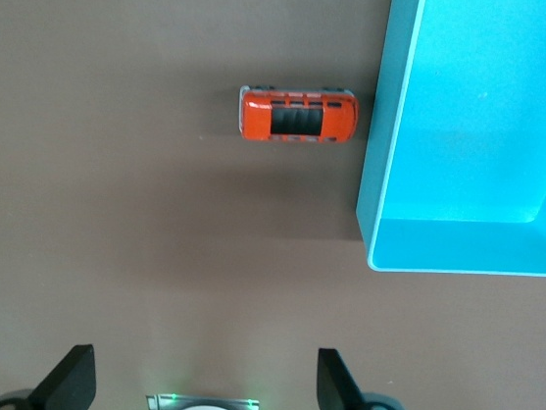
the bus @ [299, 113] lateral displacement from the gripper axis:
7.6 centimeters to the right
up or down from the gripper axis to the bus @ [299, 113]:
up
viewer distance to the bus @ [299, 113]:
36.7 centimeters
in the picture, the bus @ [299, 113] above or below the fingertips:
above
